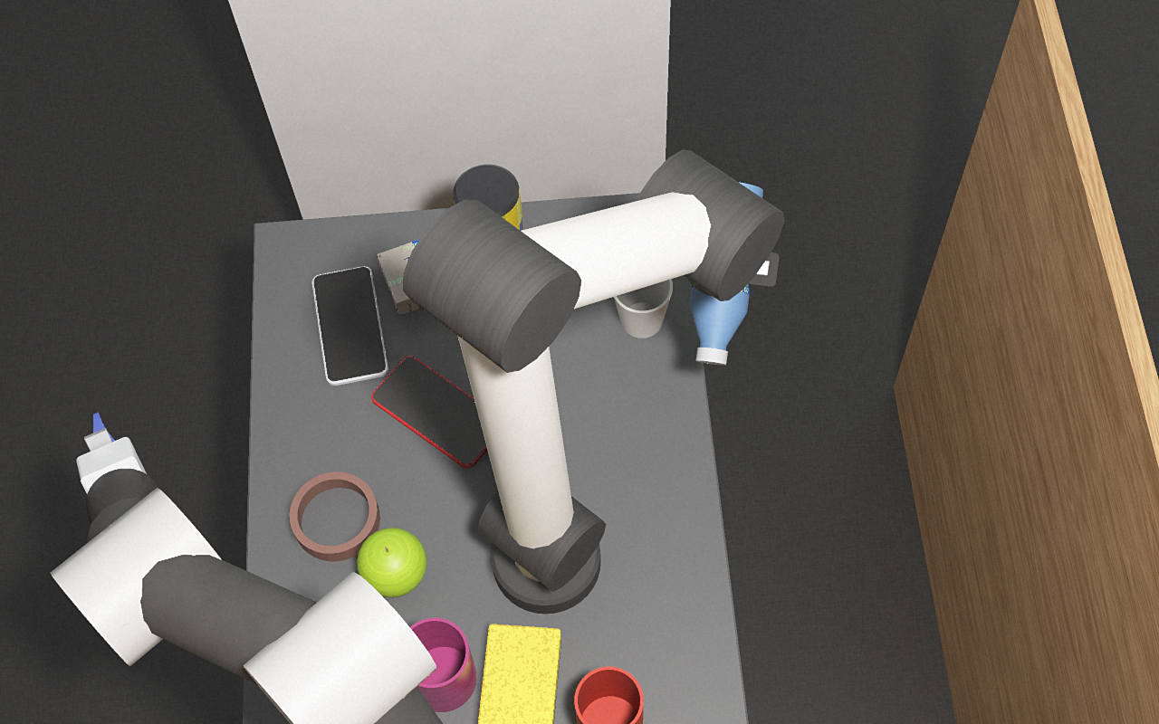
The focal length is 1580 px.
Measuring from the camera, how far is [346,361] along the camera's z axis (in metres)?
1.773

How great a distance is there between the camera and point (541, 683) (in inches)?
62.03

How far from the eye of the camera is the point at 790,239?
2.548 metres

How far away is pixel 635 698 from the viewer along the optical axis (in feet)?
5.080

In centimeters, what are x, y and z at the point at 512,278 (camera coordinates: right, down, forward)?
(-4.5, -5.7, 108.0)

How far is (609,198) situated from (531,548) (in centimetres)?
51.2

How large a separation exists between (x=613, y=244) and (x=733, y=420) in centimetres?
126.7

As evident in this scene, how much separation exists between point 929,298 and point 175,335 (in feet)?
3.836

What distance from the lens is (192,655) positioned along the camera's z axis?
225.8 centimetres

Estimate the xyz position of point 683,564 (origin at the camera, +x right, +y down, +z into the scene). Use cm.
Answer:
(10.9, 21.2, 166.0)

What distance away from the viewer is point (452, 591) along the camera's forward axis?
1653 mm

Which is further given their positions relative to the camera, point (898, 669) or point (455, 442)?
point (898, 669)

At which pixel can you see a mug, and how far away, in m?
(448,662), 1.614 m

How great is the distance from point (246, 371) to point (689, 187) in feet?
4.489

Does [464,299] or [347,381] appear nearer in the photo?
[464,299]

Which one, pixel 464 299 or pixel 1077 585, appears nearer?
pixel 464 299

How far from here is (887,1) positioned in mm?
2767

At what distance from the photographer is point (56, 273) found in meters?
2.560
